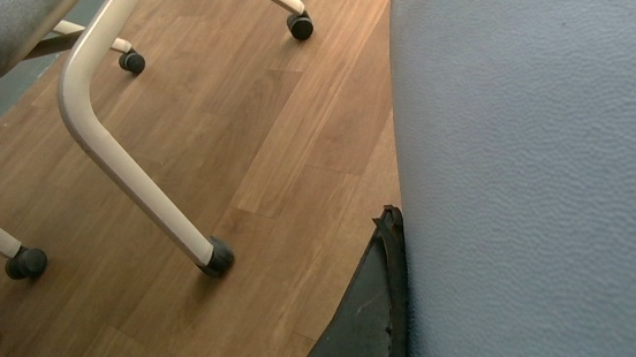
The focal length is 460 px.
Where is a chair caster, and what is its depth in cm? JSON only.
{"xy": [29, 261], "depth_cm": 89.9}
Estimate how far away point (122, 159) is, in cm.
59.6
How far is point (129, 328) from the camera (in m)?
0.764
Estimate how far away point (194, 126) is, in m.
0.995
